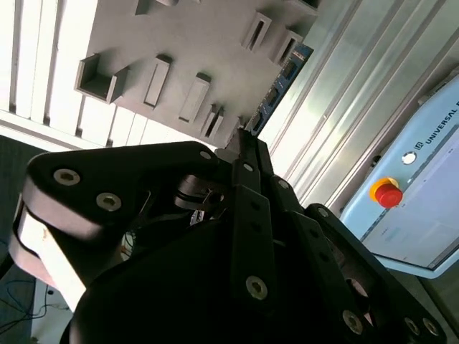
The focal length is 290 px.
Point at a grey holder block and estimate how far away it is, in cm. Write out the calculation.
Position in the image: (254, 37)
Opposite edges: (248, 48), (264, 16)
Size in pixels = √((264 − 248)² + (48 − 16)²) = 36 px
Real size ≈ 3.6 cm
Distance = focal length × real size ÷ size in pixels = 290 × 3.6 ÷ 36 = 29.0 cm
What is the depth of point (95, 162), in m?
0.085
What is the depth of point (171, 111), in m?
0.341
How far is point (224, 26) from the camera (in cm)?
29.5
